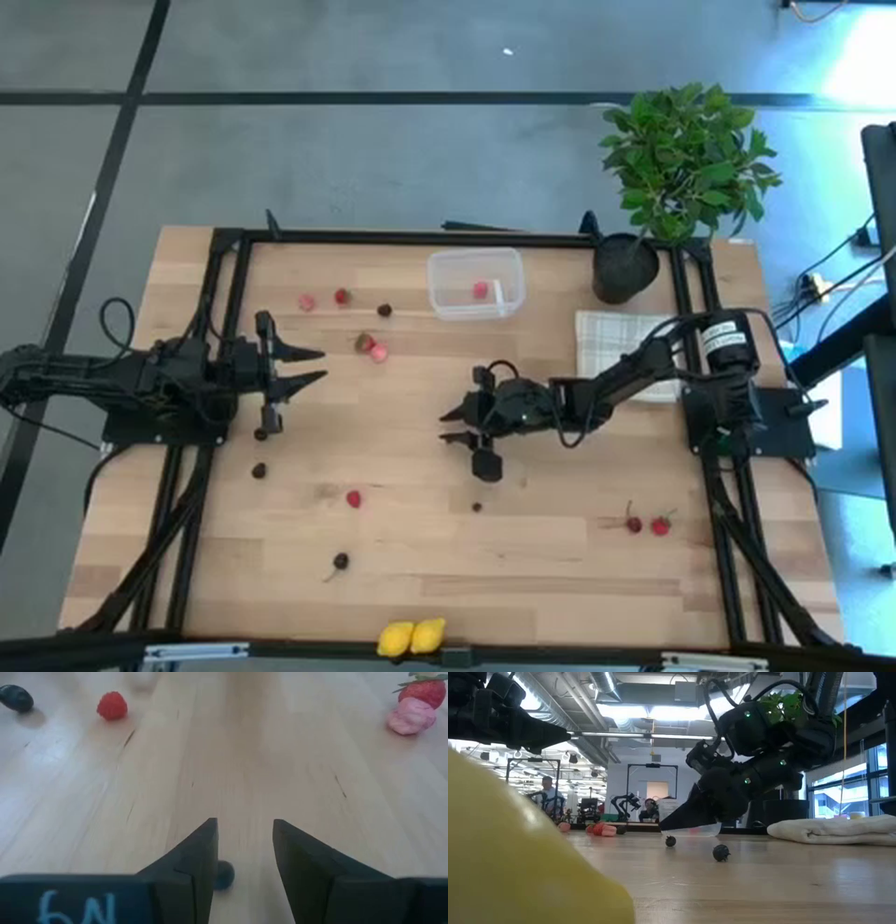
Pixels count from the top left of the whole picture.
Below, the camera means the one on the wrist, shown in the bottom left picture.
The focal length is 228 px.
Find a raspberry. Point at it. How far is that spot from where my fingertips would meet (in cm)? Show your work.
Where the fingertips would meet: pixel (245, 836), depth ~ 10.9 cm
Raspberry: pixel (111, 705), depth ~ 20.9 cm
Forward = object depth - fingertip depth = 20.9 - 10.9 = 10.0 cm
Right of the fingertips ~ -11.4 cm
Down from the fingertips ~ -10.4 cm
Distance = sqrt(forward**2 + right**2 + down**2) = sqrt(10.0**2 + (-11.4)**2 + (-10.4)**2) = 18.4 cm
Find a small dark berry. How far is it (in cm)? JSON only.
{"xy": [224, 875], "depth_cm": 11.6}
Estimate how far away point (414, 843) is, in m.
0.129
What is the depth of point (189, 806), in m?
0.149
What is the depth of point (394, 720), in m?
0.193
